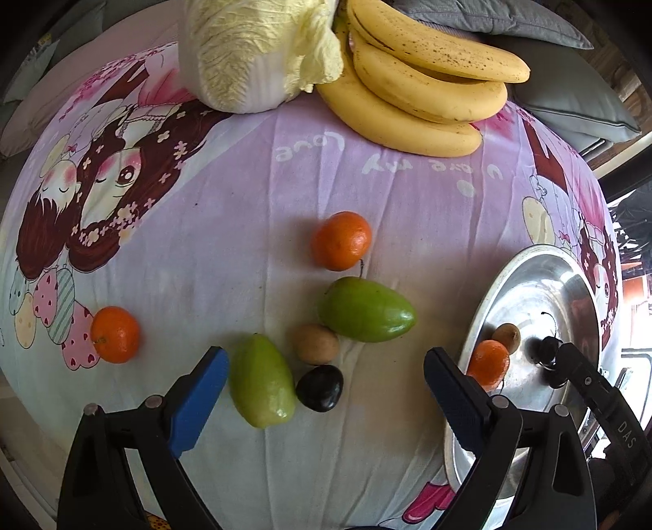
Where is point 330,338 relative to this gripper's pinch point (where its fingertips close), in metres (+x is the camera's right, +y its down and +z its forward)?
(0.003, -0.002, 0.007)

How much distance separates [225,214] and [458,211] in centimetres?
17.3

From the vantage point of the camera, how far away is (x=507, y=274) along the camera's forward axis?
136 mm

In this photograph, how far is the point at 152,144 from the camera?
16.1cm

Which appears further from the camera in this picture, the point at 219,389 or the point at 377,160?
the point at 377,160

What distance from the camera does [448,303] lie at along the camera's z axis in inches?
6.26

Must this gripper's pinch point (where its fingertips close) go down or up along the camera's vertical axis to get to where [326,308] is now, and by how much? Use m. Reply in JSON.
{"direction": "up", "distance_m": 0.020}

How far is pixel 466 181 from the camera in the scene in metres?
0.178

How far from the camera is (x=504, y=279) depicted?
0.444ft

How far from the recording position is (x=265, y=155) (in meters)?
0.166

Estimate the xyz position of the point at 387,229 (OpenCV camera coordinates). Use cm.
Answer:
(4.3, -3.5, 16.5)

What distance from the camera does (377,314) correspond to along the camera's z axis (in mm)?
131

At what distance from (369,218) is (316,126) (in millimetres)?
90

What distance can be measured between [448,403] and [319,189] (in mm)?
149

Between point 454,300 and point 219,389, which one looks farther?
point 454,300

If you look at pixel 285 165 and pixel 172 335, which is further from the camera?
pixel 285 165

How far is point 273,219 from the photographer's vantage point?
0.520 ft

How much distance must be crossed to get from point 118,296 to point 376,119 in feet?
0.775

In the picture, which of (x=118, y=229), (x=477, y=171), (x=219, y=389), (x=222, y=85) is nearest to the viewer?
(x=219, y=389)

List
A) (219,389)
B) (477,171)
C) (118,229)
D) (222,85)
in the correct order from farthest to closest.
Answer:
(477,171) > (118,229) > (222,85) > (219,389)

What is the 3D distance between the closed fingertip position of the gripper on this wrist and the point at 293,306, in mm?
34

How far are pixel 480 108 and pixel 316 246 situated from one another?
17.7 centimetres

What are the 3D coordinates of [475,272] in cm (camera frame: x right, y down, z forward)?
(11.3, -0.6, 16.3)

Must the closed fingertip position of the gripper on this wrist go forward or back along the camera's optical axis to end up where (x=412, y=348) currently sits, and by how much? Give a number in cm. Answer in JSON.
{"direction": "forward", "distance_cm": 2.2}

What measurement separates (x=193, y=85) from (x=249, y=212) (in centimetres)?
11.7

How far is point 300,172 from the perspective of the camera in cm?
16.5

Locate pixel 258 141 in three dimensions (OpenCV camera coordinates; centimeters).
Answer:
(-5.2, -10.8, 16.8)
